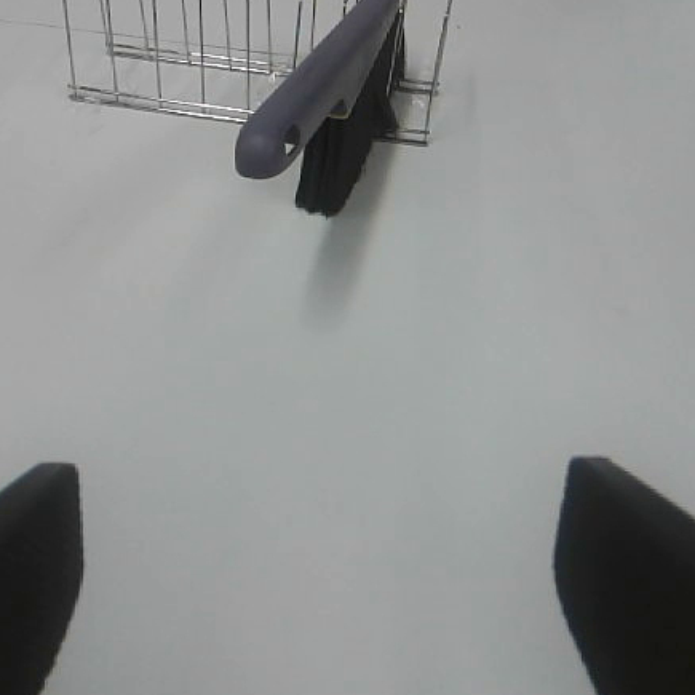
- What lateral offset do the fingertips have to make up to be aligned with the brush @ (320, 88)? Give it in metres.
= right: 0.009
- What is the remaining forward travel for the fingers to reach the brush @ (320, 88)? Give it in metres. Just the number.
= 0.364
